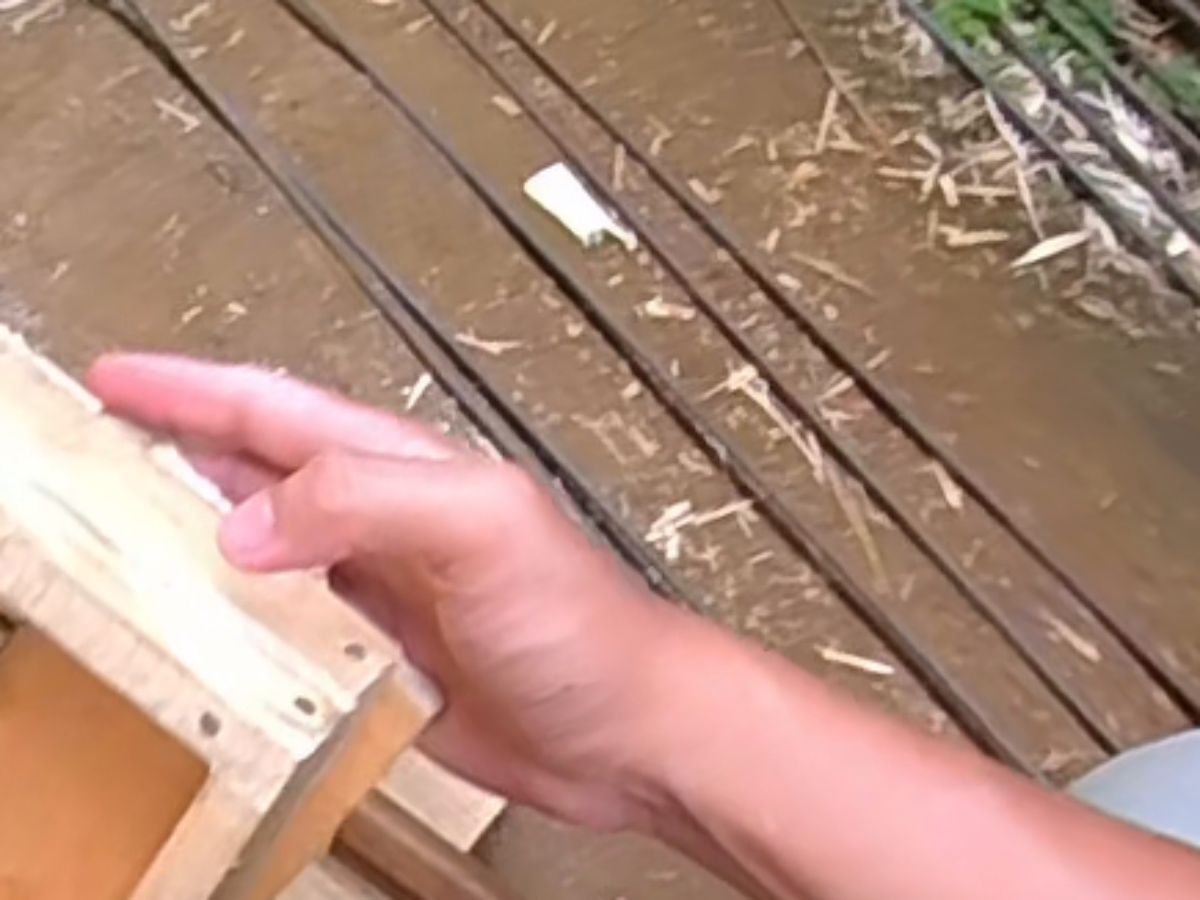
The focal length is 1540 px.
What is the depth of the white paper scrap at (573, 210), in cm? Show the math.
Endpoints: (547, 166), (635, 247)
Actual size ≈ 6.9 cm
Size in pixels = √((635 - 547)² + (247 - 166)²) = 120 px
Distance from the camera = focal length · actual size / size in pixels = 1540 · 6.9 / 120 = 88.5 cm
